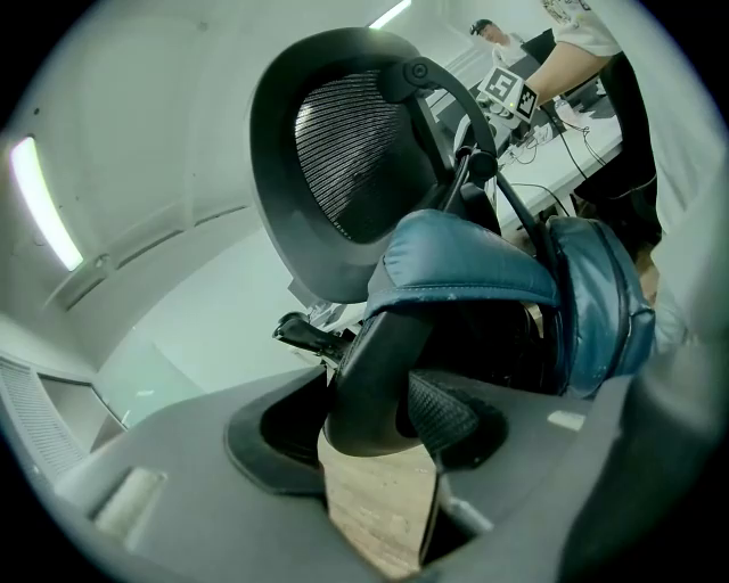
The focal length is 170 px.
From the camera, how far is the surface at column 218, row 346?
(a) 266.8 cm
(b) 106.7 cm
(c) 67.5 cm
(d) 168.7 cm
(d)
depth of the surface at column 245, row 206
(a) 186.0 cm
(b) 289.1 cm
(b)
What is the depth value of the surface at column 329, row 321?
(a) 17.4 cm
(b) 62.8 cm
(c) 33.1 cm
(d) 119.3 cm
(d)
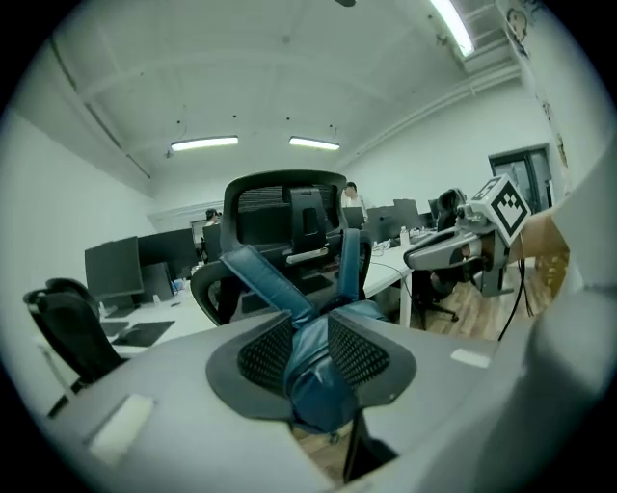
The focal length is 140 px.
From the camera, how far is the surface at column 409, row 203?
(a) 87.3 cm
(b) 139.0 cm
(b)
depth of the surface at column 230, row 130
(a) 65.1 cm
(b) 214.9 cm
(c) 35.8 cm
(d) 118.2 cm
(b)
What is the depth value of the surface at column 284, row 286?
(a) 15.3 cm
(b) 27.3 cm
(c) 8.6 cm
(b)
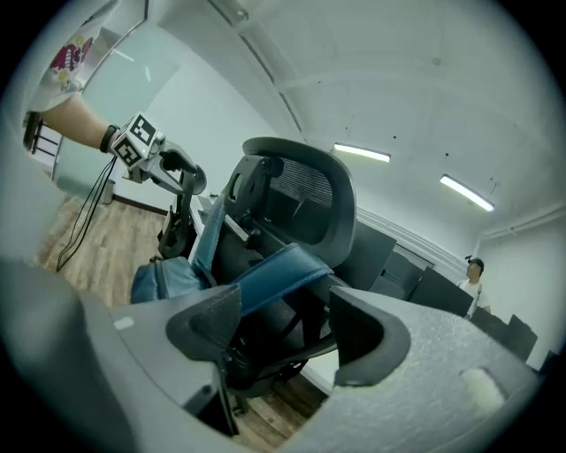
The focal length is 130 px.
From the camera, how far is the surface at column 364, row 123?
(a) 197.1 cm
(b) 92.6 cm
(a)
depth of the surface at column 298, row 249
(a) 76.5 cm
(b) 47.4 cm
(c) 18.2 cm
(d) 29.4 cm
(c)
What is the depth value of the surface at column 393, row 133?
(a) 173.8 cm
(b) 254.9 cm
(a)
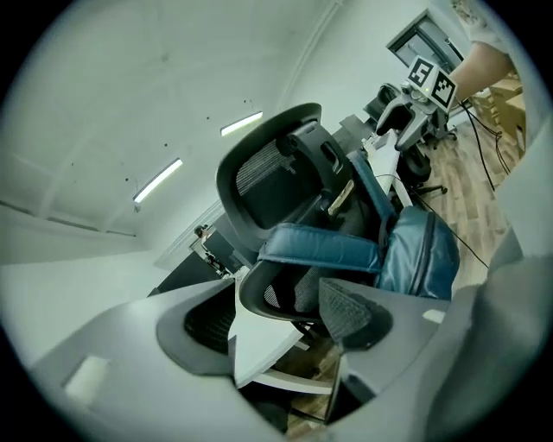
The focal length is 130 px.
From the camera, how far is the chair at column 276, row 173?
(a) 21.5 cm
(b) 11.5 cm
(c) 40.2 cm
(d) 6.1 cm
(a)
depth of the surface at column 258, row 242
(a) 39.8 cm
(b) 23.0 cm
(b)
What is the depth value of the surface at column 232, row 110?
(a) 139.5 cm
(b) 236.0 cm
(b)
